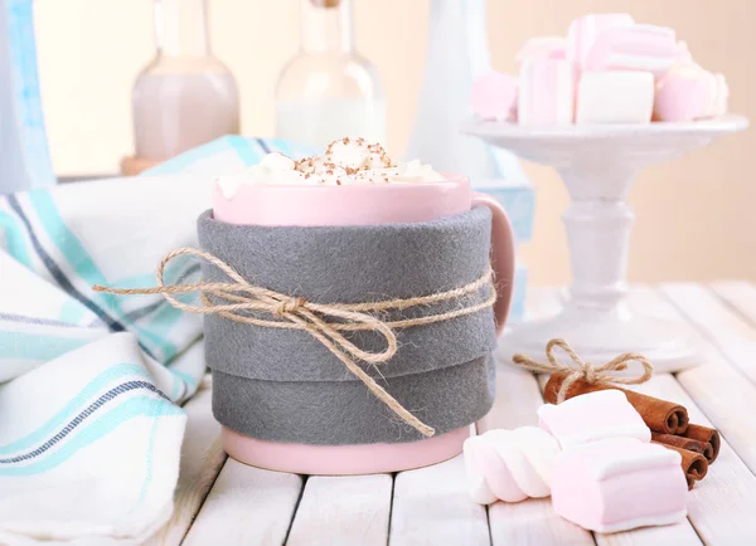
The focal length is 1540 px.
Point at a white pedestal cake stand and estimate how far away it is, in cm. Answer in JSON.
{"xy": [601, 232], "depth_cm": 64.6}
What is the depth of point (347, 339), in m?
0.493
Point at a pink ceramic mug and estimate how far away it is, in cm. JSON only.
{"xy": [362, 213], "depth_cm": 49.3}
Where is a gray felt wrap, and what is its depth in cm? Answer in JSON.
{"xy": [352, 273], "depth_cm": 48.8}
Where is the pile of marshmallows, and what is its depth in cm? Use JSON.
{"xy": [602, 79], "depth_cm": 59.6}
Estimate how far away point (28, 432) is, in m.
0.526
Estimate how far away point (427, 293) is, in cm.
49.9
